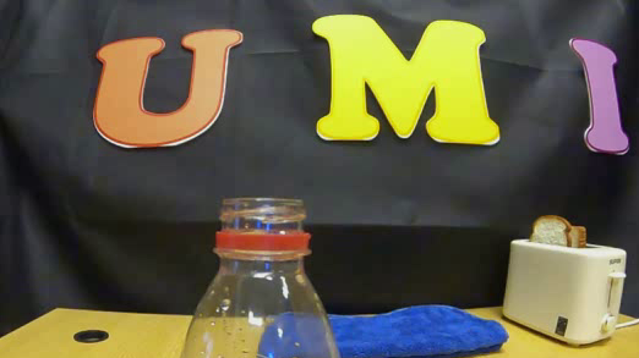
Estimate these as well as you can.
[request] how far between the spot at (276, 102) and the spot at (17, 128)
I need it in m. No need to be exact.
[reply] approximately 0.52 m
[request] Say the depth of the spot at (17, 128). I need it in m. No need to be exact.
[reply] approximately 0.61 m
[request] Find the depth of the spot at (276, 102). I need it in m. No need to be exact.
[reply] approximately 0.67 m
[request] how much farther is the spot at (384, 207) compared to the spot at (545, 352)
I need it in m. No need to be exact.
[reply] approximately 0.22 m
